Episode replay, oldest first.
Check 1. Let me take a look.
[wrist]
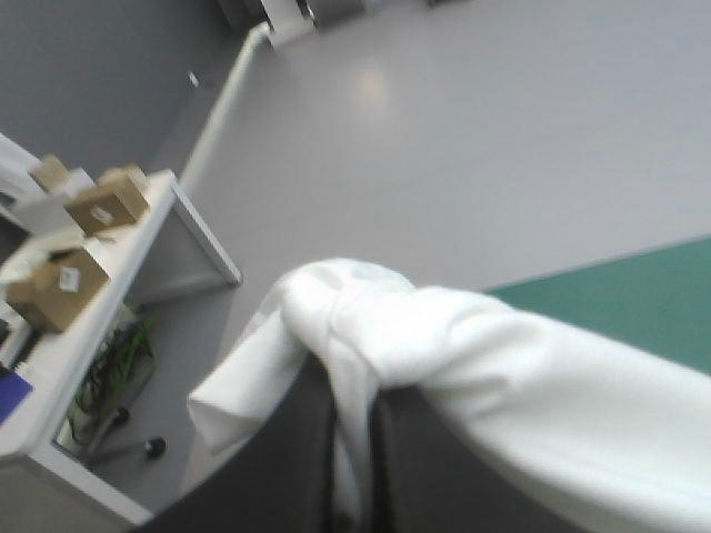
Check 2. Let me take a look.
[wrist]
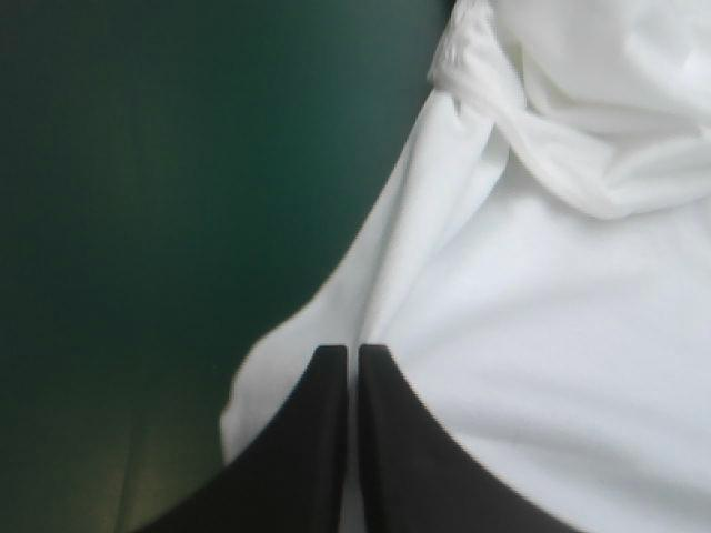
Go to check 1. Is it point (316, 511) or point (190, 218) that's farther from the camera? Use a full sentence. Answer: Of point (316, 511) and point (190, 218), the camera is farther from point (190, 218).
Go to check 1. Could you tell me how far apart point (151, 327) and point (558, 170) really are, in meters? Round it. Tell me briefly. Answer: Straight-line distance, point (151, 327) to point (558, 170): 1.8 meters.
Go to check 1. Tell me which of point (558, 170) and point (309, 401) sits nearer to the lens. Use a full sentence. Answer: Measured from the camera, the closer of point (558, 170) and point (309, 401) is point (309, 401).
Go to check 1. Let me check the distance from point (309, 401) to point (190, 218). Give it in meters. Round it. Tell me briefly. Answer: Straight-line distance, point (309, 401) to point (190, 218): 2.3 meters.
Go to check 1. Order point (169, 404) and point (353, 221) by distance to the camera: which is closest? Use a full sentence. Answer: Between point (169, 404) and point (353, 221), the one that comes first in depth is point (169, 404).
